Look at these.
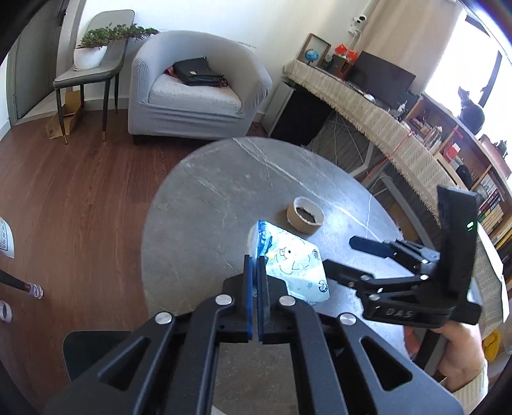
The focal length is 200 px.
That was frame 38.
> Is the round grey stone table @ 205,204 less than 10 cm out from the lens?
No
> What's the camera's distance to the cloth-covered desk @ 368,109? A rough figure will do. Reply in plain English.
Looking through the camera, the cloth-covered desk @ 368,109 is about 82 cm away.
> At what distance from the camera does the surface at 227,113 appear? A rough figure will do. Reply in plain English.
In camera coordinates, the surface at 227,113 has a depth of 91 cm.
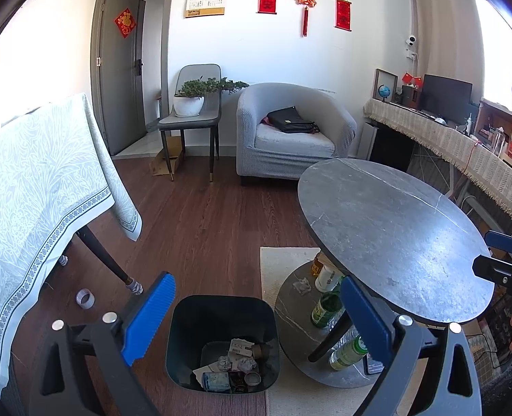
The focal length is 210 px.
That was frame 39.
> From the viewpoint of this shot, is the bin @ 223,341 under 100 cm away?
Yes
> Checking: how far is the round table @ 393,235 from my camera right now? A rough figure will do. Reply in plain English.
The round table @ 393,235 sits 27 cm from the camera.
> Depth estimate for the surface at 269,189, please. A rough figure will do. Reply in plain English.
Looking through the camera, the surface at 269,189 is about 138 cm away.
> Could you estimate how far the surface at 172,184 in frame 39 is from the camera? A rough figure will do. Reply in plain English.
The range from the camera to the surface at 172,184 in frame 39 is 138 cm.
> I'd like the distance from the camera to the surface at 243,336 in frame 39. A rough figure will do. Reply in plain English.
The surface at 243,336 in frame 39 has a depth from the camera of 56 cm.
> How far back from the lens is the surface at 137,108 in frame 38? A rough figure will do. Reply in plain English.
From where the picture was taken, the surface at 137,108 in frame 38 is about 72 cm away.
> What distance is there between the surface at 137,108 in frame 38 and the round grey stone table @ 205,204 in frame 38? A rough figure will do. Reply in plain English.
A string stretched from the surface at 137,108 in frame 38 to the round grey stone table @ 205,204 in frame 38 would measure 87 cm.
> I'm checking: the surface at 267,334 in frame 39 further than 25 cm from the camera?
Yes
